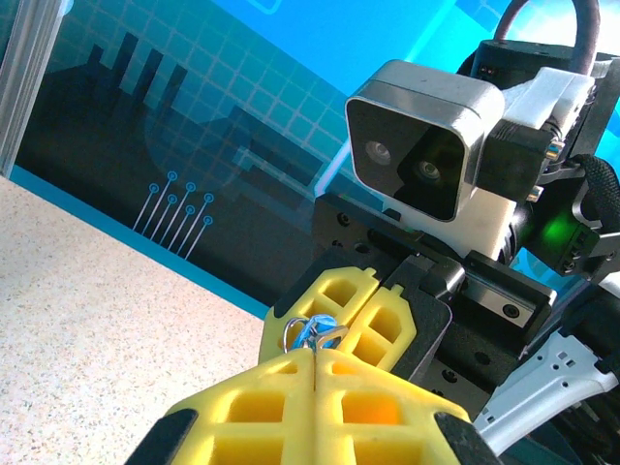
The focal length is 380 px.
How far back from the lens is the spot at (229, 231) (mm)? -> 702 mm.
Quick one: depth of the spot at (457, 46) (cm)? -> 57 cm.
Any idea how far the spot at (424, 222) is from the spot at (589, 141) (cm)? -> 11 cm.
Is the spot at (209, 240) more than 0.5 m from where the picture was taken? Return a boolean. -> True
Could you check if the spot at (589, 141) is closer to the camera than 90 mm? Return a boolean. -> False
